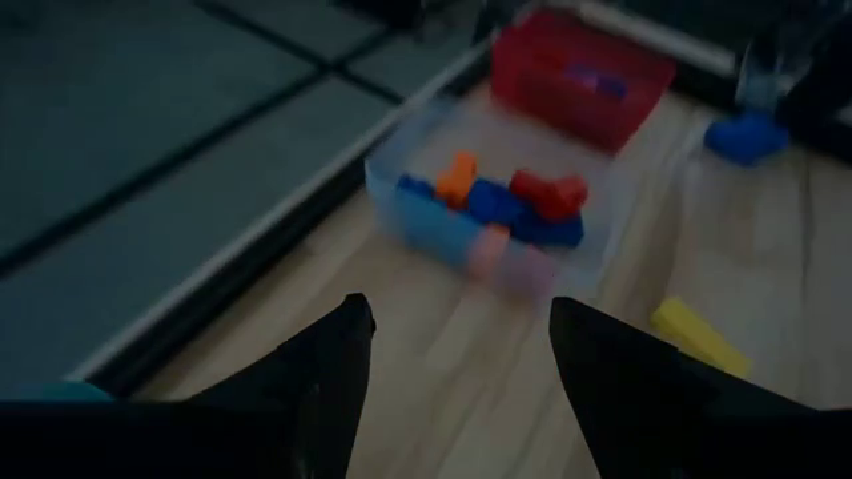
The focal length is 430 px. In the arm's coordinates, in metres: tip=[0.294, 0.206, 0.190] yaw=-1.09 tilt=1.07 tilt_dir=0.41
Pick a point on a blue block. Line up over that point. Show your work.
Blue block: at (495, 206)
Spot straight below the gripper: below the image
Error right in the image ≈ 0.059 m
Error up in the image ≈ 0.187 m
Image right, in the arm's axes = (cos(yaw), sin(yaw)) = (cos(-1.09), sin(-1.09)) = (0.462, -0.887)
Image up, in the arm's axes = (-sin(yaw), cos(yaw)) = (0.887, 0.462)
Move = error right · image right + error up · image up = 0.059 · (0.462, -0.887) + 0.187 · (0.887, 0.462) = (0.193, 0.034) m
Target = tip + move = (0.294, 0.206) + (0.193, 0.034) = (0.487, 0.240) m
Distance to move = √(0.193² + 0.034²) = 0.196 m
Lined up before the move (within 0.02 m)? 0.196 ≥ 0.02, so no
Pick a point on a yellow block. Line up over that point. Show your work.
Yellow block: at (675, 321)
Spot straight below the gripper: below the image
Error right in the image ≈ 0.205 m
Error up in the image ≈ 0.116 m
Image right, in the arm's axes = (cos(yaw), sin(yaw)) = (cos(-1.09), sin(-1.09)) = (0.462, -0.887)
Image up, in the arm's axes = (-sin(yaw), cos(yaw)) = (0.887, 0.462)
Move = error right · image right + error up · image up = 0.205 · (0.462, -0.887) + 0.116 · (0.887, 0.462) = (0.198, -0.128) m
Target = tip + move = (0.294, 0.206) + (0.198, -0.128) = (0.492, 0.078) m
Distance to move = √(0.198² + (-0.128)²) = 0.236 m
Lined up before the move (within 0.02 m)? 0.236 ≥ 0.02, so no
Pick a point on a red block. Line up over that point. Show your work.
Red block: at (557, 197)
Spot straight below the gripper: below the image
Error right in the image ≈ 0.109 m
Error up in the image ≈ 0.197 m
Image right, in the arm's axes = (cos(yaw), sin(yaw)) = (cos(-1.09), sin(-1.09)) = (0.462, -0.887)
Image up, in the arm's axes = (-sin(yaw), cos(yaw)) = (0.887, 0.462)
Move = error right · image right + error up · image up = 0.109 · (0.462, -0.887) + 0.197 · (0.887, 0.462) = (0.225, -0.006) m
Target = tip + move = (0.294, 0.206) + (0.225, -0.006) = (0.519, 0.200) m
Distance to move = √(0.225² + (-0.006)²) = 0.225 m
Lined up before the move (within 0.02 m)? 0.225 ≥ 0.02, so no
